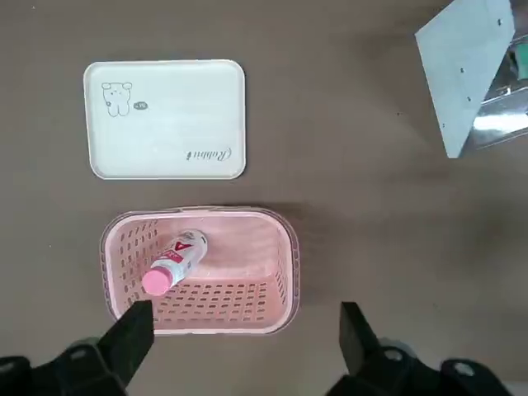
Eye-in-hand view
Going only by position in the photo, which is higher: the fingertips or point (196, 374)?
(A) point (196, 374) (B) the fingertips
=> (B)
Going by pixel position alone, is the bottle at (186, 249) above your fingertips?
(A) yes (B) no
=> (A)
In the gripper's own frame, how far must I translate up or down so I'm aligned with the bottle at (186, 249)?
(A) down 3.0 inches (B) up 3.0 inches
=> (A)
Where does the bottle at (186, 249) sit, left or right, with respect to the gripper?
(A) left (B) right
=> (A)
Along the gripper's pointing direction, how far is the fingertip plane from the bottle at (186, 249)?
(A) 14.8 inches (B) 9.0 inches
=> (A)
